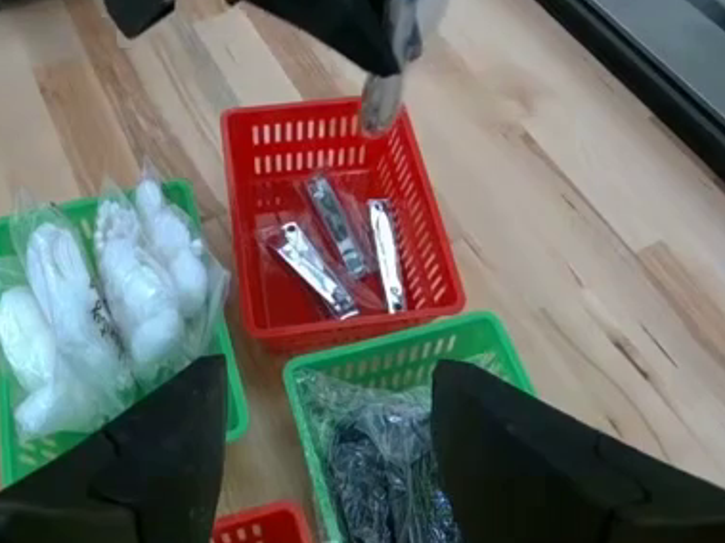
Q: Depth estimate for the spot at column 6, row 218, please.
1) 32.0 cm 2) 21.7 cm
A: 1)
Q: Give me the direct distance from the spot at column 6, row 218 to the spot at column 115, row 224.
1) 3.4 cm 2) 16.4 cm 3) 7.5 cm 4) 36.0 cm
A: 3)
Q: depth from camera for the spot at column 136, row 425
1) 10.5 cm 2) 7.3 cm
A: 2)
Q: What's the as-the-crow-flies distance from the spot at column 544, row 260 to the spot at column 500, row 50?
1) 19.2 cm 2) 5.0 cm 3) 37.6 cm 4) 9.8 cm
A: 1)
